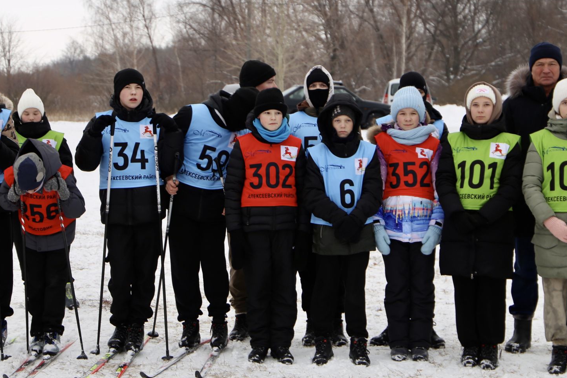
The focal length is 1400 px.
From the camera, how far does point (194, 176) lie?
9.20m

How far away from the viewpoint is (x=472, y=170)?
27.7 ft

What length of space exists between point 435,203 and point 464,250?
510mm

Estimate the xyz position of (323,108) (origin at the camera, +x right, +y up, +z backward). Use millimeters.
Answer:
(255, 510, -8895)

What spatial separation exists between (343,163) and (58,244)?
1908 mm

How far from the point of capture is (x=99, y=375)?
26.3 ft

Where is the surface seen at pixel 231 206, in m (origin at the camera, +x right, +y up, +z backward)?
(-0.32, -0.11, -8.55)

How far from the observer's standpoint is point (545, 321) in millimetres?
8420

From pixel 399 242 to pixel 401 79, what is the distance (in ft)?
6.34

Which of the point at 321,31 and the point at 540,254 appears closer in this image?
the point at 540,254

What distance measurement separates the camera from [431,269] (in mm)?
8771

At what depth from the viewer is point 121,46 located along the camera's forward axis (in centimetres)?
7773

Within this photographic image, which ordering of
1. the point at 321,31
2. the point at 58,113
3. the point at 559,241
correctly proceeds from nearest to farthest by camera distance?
the point at 559,241
the point at 58,113
the point at 321,31

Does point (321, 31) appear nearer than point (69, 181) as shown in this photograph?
No

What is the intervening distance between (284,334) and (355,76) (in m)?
71.1

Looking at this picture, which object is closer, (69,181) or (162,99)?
(69,181)

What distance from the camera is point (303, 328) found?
1055cm

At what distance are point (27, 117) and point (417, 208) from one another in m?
2.82

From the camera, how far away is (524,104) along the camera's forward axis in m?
9.37

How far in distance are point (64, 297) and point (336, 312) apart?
6.16 ft

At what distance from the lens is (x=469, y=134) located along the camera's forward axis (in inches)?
336

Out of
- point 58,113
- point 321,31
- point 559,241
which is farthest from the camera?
point 321,31

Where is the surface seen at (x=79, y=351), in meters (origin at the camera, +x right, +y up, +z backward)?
(-1.31, -1.04, -9.00)
